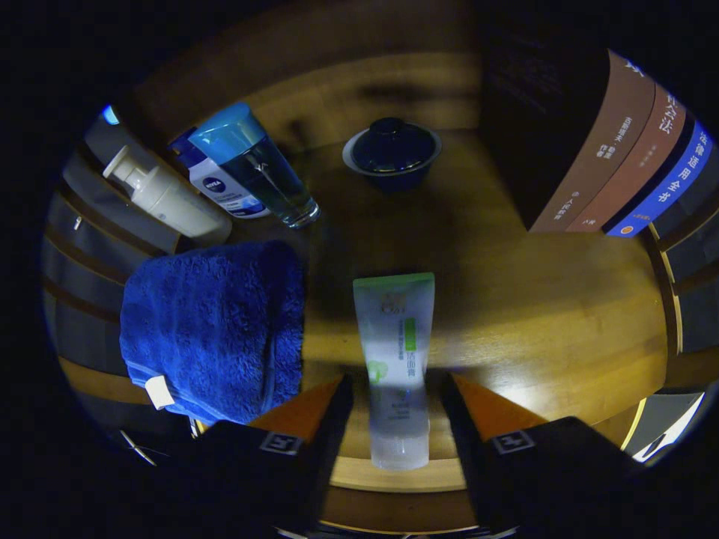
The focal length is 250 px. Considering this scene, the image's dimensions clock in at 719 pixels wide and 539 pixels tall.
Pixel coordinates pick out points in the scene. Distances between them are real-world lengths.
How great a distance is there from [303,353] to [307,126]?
248 mm

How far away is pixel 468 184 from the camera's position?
0.597 ft

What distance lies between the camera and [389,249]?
180 mm

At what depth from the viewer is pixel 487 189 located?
17.5 centimetres

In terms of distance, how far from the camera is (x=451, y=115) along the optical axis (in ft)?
0.623

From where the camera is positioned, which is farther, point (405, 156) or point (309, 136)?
point (309, 136)

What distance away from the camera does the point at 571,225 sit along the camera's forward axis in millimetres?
131

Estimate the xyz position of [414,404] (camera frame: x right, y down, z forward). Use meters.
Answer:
(0.028, 0.087, 0.116)

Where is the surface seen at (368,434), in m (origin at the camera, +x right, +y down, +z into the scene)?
(0.001, 0.129, 0.133)

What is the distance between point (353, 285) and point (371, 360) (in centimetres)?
5.9

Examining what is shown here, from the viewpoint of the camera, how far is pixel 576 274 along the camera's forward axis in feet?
0.418

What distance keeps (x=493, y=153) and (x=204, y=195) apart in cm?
28.6

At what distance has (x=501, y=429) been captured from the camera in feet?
0.201

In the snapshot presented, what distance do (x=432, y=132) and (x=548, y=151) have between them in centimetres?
9.1

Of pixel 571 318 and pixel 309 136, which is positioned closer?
pixel 571 318

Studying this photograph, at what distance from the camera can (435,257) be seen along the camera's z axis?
167mm

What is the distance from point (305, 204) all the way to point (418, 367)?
16.0cm

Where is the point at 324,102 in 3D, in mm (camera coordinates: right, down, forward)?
(-43, -185, 184)

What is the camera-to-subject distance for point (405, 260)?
0.173 meters

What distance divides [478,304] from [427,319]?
0.127 feet

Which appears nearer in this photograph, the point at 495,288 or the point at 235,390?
the point at 235,390
